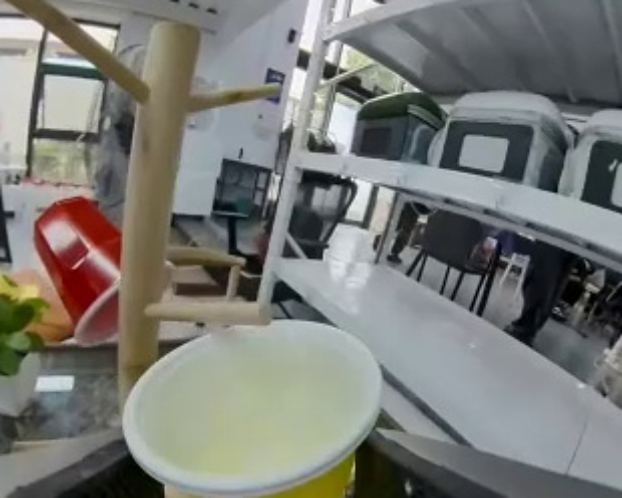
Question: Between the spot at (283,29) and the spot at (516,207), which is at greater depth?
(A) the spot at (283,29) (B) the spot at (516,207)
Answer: A

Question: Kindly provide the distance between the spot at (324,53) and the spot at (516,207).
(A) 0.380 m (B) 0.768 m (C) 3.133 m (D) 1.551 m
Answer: B

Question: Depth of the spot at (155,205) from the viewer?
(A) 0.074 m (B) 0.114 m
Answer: B

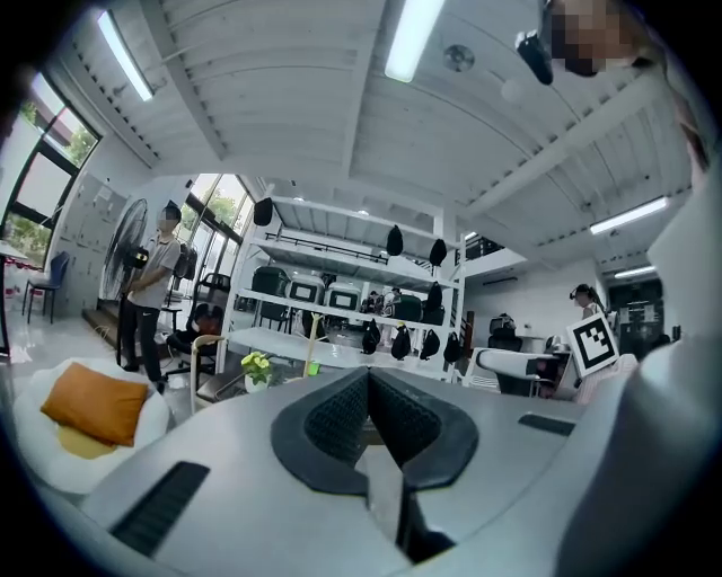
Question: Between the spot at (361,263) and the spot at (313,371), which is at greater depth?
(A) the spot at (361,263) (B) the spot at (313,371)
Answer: A

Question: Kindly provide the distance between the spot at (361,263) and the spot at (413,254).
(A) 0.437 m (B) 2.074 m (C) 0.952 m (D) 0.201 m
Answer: C

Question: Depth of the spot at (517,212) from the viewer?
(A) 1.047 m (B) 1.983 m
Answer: B

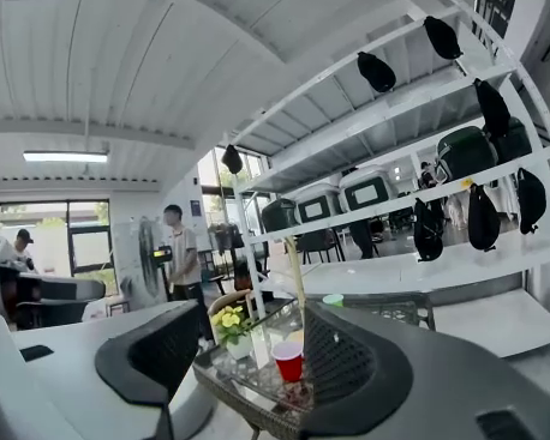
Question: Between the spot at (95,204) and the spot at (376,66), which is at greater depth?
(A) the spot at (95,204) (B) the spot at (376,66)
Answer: A

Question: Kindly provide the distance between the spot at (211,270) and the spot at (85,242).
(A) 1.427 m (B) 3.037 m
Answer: B

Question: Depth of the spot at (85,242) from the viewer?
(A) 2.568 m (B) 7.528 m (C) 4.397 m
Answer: A

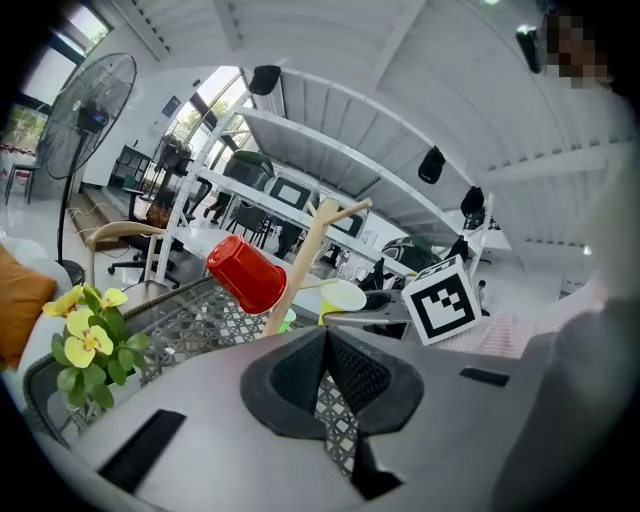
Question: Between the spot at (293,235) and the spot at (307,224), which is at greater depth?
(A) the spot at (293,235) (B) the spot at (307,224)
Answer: A

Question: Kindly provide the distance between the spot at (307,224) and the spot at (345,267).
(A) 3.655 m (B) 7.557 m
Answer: A

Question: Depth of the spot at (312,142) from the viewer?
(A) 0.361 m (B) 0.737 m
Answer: B

